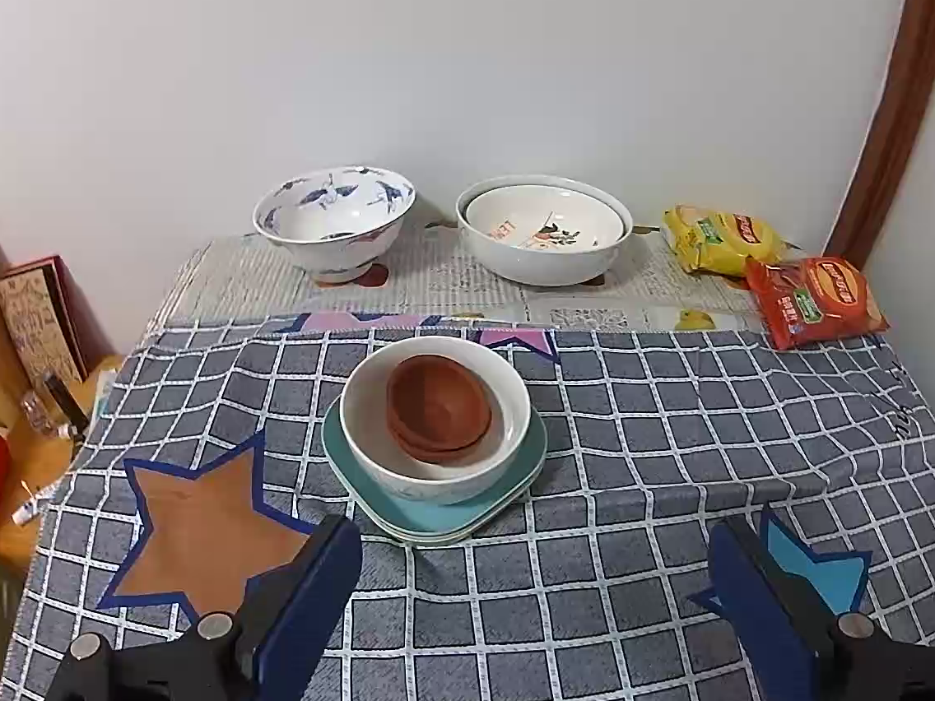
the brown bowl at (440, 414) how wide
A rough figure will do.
approximately 3 inches
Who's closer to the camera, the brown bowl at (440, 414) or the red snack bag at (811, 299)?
the brown bowl
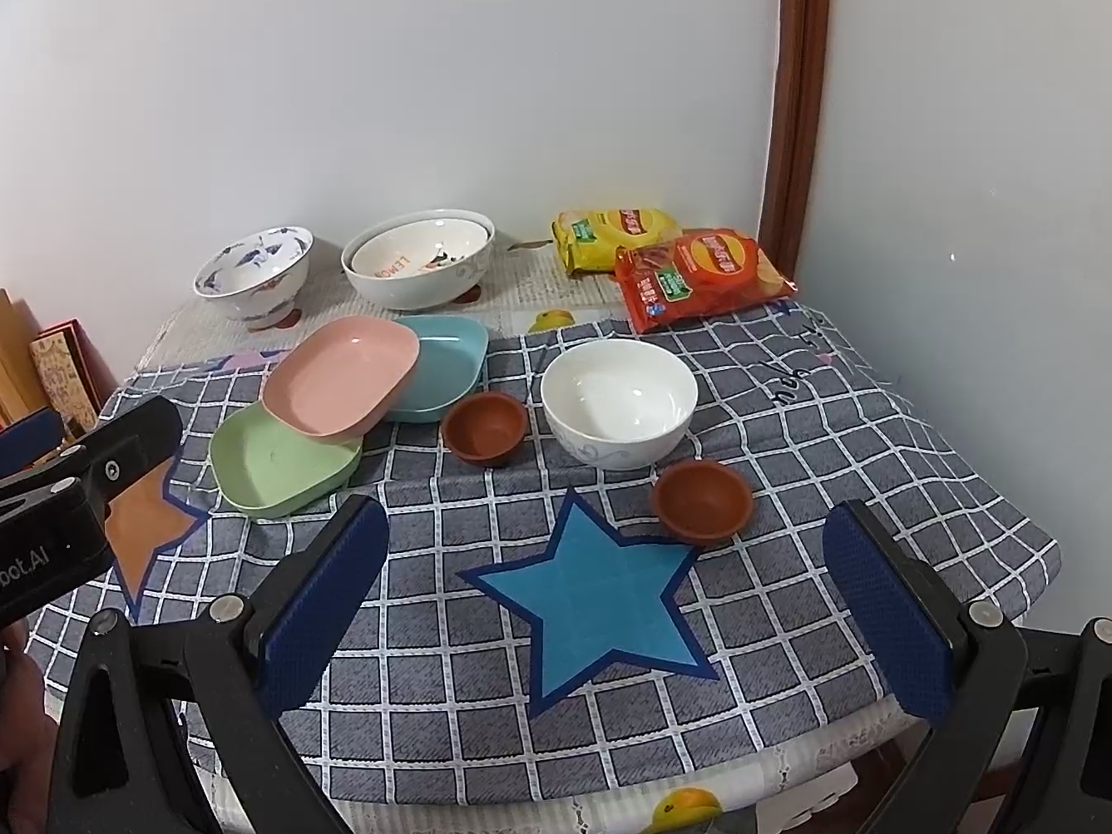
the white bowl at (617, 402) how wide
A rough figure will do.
approximately 5 inches
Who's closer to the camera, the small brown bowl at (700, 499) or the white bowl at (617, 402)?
the small brown bowl
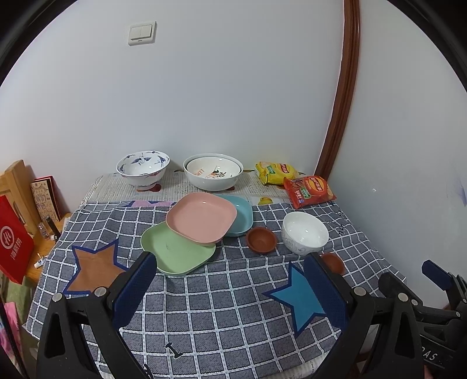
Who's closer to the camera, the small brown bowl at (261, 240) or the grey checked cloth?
the grey checked cloth
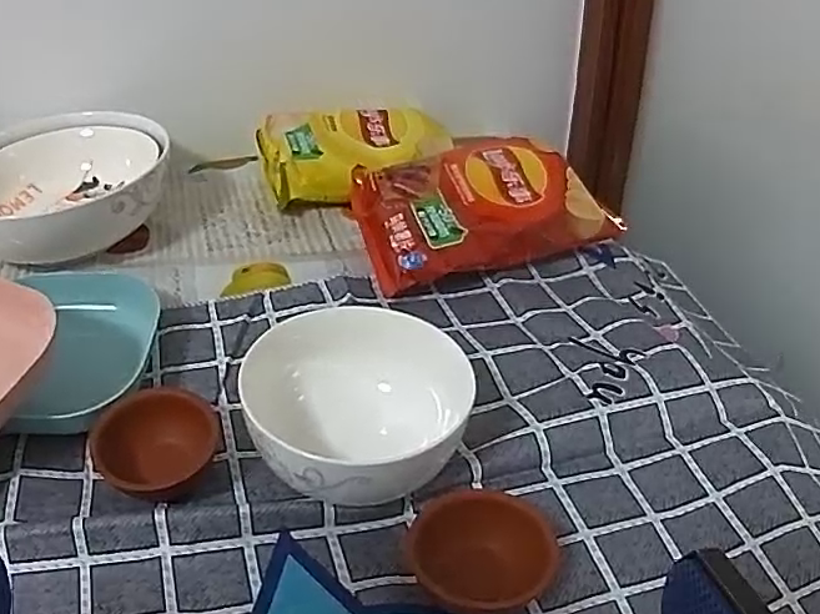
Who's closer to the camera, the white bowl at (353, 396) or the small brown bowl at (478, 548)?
the small brown bowl
